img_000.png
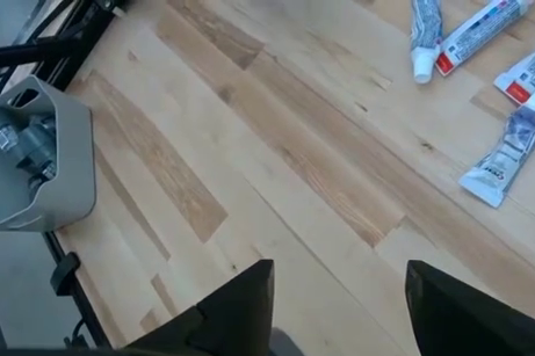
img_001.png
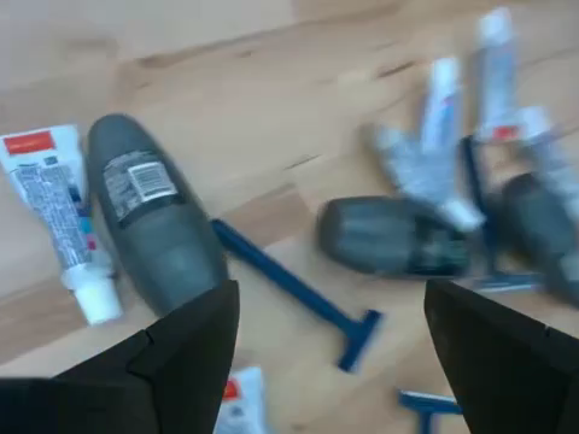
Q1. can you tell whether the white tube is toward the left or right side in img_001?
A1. left

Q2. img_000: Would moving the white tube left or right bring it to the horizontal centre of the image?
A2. left

